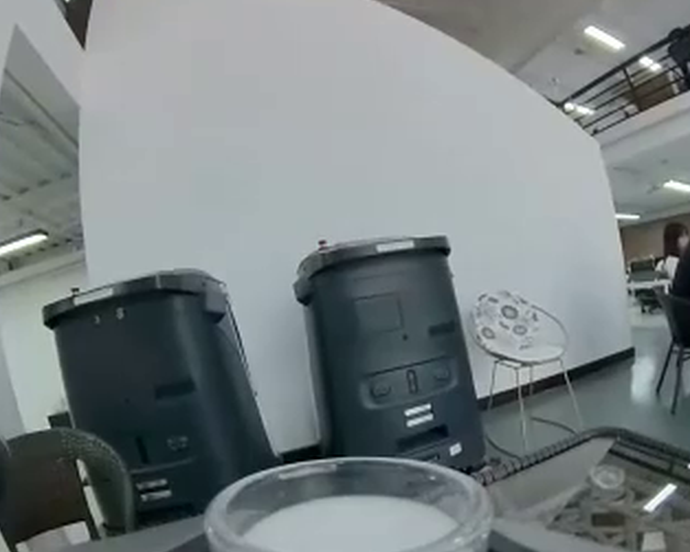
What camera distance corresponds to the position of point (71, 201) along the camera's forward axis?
2.943 m

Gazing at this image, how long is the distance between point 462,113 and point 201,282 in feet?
6.572

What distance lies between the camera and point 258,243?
1697mm

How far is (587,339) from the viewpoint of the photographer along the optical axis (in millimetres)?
2166

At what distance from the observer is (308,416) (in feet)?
5.299

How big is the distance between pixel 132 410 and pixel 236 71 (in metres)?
1.843

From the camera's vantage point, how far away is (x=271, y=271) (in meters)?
1.690

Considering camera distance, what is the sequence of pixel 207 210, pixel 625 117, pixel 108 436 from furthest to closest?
pixel 625 117, pixel 207 210, pixel 108 436

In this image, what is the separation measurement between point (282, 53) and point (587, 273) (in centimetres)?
261.0

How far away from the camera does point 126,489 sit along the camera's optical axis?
54.1 centimetres

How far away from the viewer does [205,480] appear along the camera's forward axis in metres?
0.792

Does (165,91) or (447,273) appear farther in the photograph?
(165,91)

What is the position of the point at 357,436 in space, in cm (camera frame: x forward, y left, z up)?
(98.2, -3.6, -51.6)

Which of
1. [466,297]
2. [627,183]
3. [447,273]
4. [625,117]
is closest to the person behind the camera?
[447,273]

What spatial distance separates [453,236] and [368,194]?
56.5 centimetres

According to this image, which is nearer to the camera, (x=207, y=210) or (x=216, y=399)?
(x=216, y=399)

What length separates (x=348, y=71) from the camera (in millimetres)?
1961

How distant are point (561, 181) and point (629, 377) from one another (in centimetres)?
157.0

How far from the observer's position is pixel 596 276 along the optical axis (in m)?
2.282

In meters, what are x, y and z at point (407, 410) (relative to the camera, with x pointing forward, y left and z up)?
(1.000, -0.204, -0.432)

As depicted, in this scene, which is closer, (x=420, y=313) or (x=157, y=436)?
(x=157, y=436)

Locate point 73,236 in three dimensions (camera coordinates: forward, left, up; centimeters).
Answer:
(379.4, 354.8, 67.9)

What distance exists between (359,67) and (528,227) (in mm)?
1504
